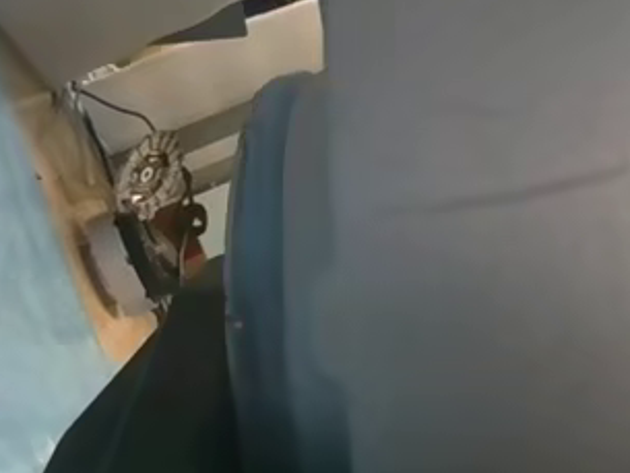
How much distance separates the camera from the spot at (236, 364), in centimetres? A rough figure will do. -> 7 cm
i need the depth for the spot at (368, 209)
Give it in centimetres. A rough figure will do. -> 6 cm
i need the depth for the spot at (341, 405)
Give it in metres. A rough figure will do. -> 0.06 m
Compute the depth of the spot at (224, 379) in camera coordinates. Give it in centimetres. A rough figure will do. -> 7 cm
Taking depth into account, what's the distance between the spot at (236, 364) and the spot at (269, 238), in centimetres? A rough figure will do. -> 1 cm
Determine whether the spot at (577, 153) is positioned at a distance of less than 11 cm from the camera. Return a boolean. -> True
